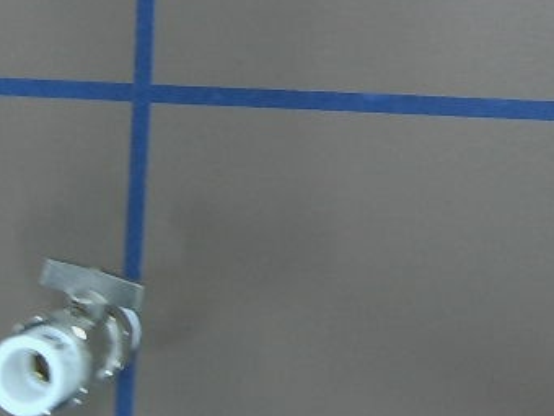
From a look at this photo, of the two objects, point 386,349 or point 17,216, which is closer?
point 386,349

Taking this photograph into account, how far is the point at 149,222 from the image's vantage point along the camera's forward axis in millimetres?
413

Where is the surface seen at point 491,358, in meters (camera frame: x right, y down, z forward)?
(0.109, 0.076, 0.387)

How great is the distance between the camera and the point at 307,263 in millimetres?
400

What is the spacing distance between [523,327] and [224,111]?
0.191 m

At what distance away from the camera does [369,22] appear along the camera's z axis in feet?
1.267

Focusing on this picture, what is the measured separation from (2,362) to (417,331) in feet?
0.650

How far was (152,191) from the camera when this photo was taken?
41.1 centimetres

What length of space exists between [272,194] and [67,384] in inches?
5.40

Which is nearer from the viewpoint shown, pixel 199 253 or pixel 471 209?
pixel 471 209

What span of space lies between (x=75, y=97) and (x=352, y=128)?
0.504ft

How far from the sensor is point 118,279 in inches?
14.40

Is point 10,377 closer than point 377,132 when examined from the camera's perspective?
Yes

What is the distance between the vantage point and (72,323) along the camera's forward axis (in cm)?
35.1

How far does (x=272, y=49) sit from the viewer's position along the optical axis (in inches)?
15.57

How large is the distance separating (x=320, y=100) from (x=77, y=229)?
0.150 meters

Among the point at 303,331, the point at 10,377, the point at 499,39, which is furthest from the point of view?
the point at 303,331

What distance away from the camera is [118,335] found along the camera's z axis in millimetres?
381

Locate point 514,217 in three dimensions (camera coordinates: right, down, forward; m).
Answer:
(0.121, 0.005, 0.381)

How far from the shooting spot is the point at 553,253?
0.379 metres

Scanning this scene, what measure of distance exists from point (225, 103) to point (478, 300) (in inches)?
6.58

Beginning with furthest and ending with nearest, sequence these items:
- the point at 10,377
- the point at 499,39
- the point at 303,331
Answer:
the point at 303,331 → the point at 499,39 → the point at 10,377

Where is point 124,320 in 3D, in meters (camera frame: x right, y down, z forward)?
(-0.077, 0.056, 0.392)
